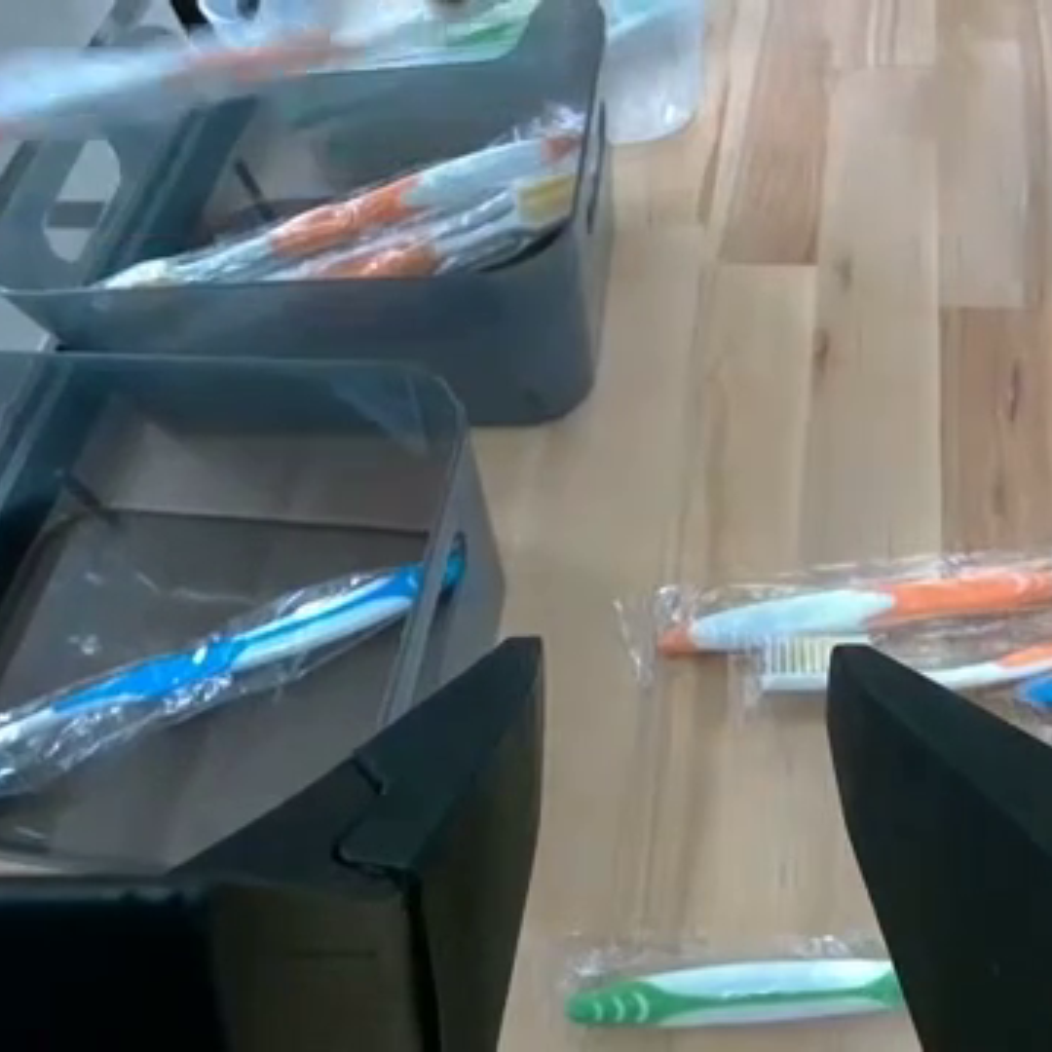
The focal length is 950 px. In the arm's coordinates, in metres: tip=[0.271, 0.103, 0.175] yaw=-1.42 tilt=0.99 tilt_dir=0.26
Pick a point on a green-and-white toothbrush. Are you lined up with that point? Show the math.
Green-and-white toothbrush: at (764, 992)
Going straight down, the gripper lands at: (772, 985)
Error right in the image ≈ -0.001 m
Error up in the image ≈ -0.002 m
Image right, in the arm's axes = (cos(yaw), sin(yaw)) = (cos(-1.42), sin(-1.42)) = (0.150, -0.989)
Image up, in the arm's axes = (-sin(yaw), cos(yaw)) = (0.989, 0.150)
Move = error right × image right + error up × image up = -0.001 × (0.150, -0.989) + (-0.002) × (0.989, 0.150) = (-0.002, 0.001) m
Goal = tip + move = (0.271, 0.103) + (-0.002, 0.001) = (0.269, 0.104) m
Distance to move = √((-0.002)² + 0.001²) = 0.002 m
Lined up (within 0.02 m)? 0.002 < 0.02, so yes
